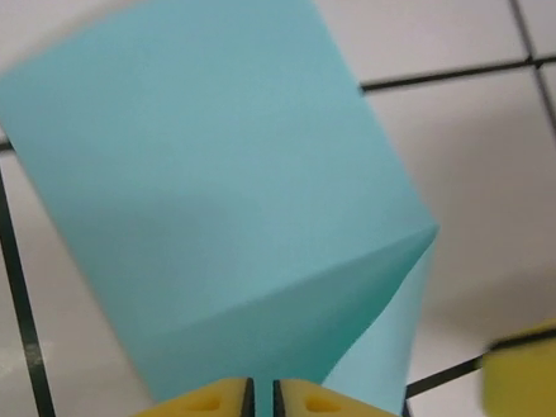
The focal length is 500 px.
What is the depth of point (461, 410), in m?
0.164
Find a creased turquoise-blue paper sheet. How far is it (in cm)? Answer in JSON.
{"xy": [232, 203], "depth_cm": 15.3}
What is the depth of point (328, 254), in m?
0.159
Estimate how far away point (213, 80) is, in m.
0.158
